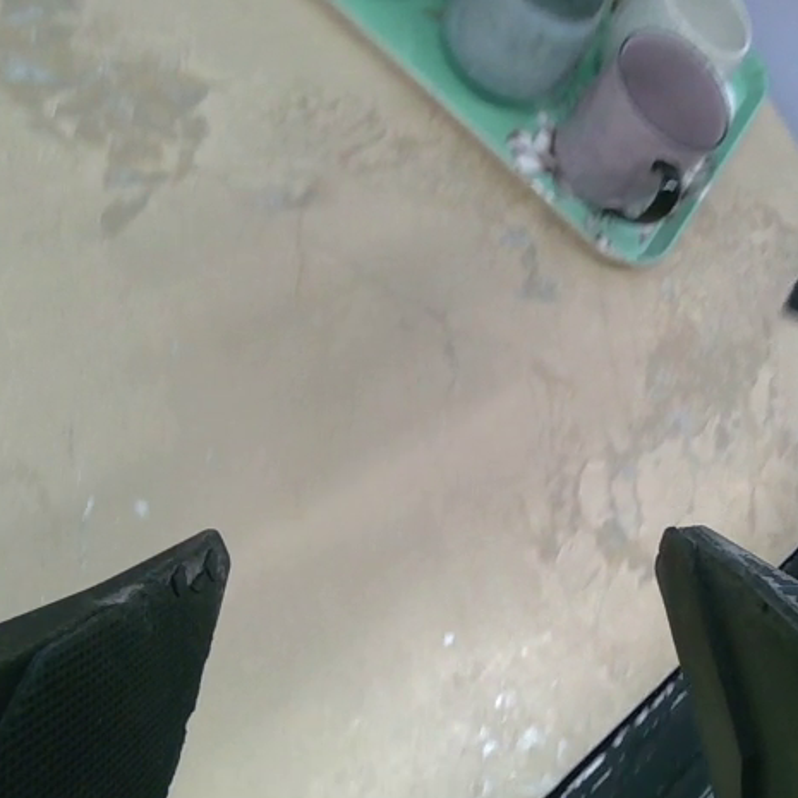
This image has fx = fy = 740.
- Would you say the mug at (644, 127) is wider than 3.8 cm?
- yes
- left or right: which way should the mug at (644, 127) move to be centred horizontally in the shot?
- left
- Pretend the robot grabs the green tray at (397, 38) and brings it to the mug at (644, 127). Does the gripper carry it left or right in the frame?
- right
